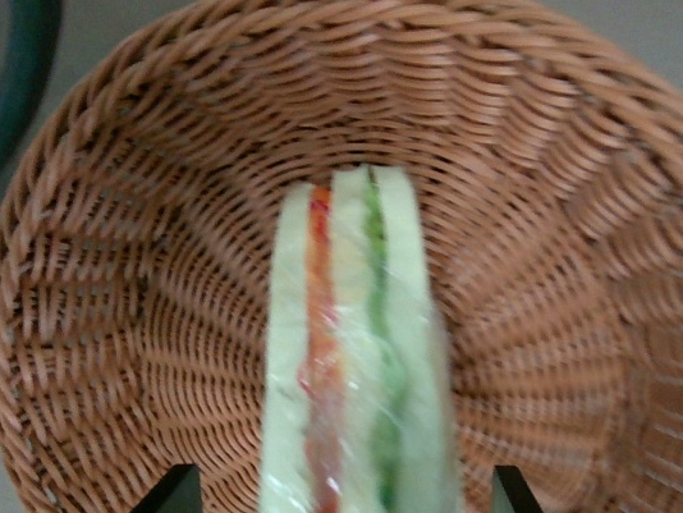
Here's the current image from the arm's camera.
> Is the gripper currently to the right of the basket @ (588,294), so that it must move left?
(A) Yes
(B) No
B
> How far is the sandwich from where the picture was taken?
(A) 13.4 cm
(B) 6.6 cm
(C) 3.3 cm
A
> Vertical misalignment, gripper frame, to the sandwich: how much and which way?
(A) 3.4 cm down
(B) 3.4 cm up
B
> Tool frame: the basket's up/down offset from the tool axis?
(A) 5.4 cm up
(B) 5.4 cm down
A
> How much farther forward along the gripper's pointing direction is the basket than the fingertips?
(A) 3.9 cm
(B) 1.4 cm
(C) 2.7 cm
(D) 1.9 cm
A
